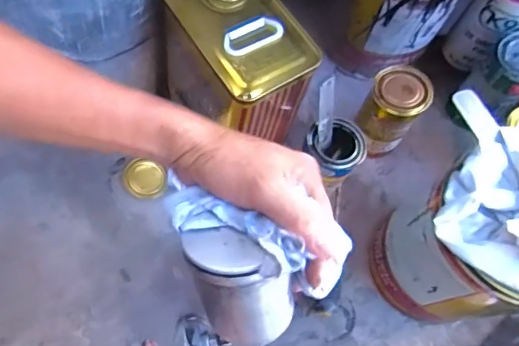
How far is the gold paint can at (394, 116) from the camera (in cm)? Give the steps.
Opposite edges: (430, 79), (367, 154)
Real size ≈ 13.4 cm
Size in pixels = sqrt((430 - 367)^2 + (154 - 79)^2) = 98 px
Focal length ≈ 480 px
Distance from the camera = focal length * real size / size in pixels = 480 * 13.4 / 98 = 65.6 cm
